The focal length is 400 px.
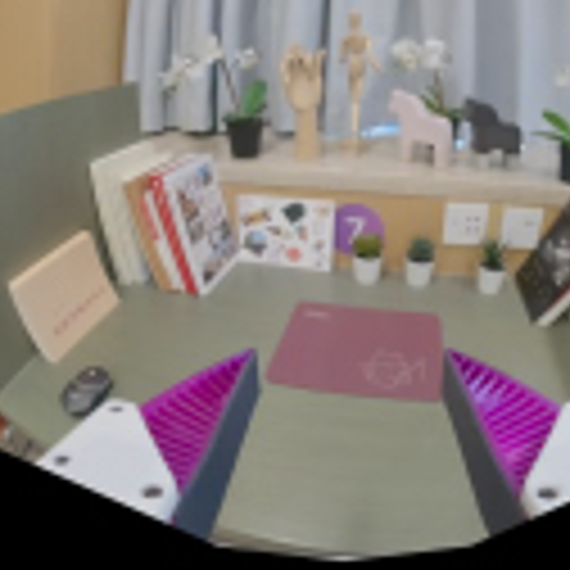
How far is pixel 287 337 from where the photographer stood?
670 millimetres

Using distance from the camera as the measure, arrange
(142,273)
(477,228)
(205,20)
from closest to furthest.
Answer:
(477,228) < (142,273) < (205,20)

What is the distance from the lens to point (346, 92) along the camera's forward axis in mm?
968

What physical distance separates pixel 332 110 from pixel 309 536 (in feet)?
3.24

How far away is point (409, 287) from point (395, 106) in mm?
382

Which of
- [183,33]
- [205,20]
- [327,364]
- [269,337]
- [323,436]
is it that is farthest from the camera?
[183,33]

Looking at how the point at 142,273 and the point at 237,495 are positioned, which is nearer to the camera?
the point at 237,495

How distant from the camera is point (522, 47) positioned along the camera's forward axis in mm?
762

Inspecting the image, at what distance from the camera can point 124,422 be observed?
103 mm

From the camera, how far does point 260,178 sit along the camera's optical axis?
805 millimetres

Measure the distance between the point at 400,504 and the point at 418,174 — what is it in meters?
0.59

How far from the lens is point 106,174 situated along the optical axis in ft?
2.27

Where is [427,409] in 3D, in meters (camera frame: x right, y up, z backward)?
(0.189, -0.181, -0.510)

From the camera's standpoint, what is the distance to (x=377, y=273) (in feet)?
2.57

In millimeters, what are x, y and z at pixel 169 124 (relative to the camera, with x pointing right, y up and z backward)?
(-395, 505, -1190)

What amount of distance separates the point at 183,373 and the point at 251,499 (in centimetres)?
24.8

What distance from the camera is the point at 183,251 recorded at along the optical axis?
73.5 centimetres

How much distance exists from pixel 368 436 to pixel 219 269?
0.47 metres

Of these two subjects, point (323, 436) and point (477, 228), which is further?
point (477, 228)

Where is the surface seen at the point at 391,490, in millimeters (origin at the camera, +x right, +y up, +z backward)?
(112, -251, -412)

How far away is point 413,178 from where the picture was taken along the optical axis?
711 mm

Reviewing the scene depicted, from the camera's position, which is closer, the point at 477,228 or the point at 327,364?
the point at 327,364

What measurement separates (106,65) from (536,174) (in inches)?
48.72
